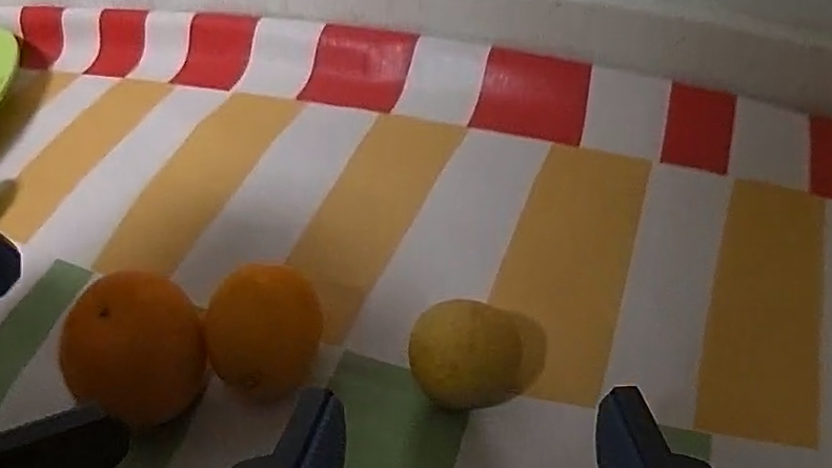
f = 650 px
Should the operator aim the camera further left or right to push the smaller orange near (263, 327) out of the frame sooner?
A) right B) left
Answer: A) right
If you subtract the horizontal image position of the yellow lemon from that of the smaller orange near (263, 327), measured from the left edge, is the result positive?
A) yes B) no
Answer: B) no
